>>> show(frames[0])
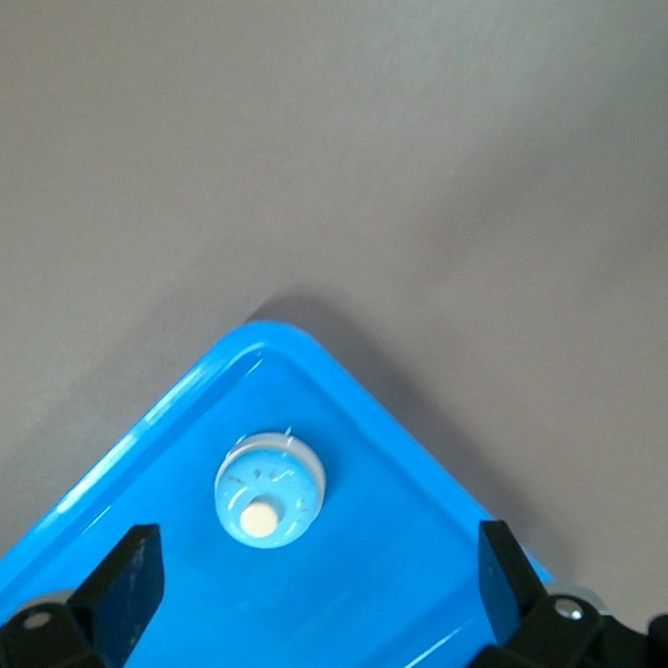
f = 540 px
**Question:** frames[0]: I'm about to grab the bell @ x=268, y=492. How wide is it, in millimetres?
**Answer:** About 60 millimetres.

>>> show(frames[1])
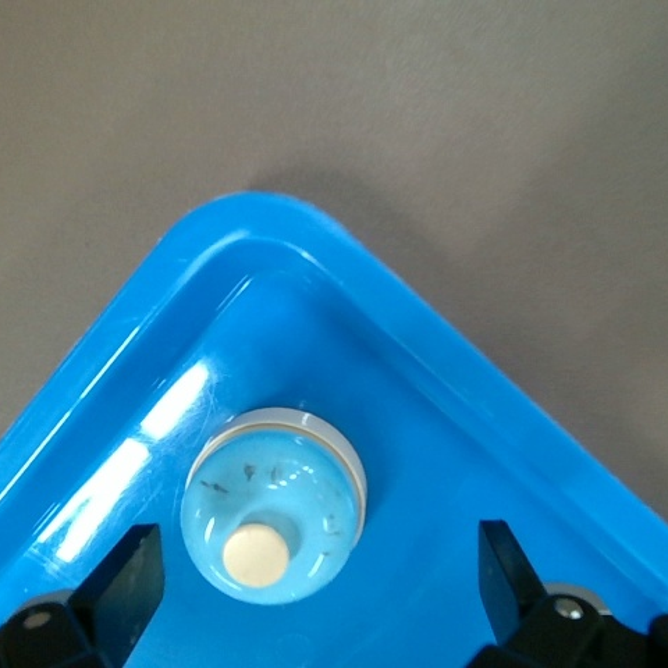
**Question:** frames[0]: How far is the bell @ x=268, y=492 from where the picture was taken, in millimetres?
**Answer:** About 289 millimetres.

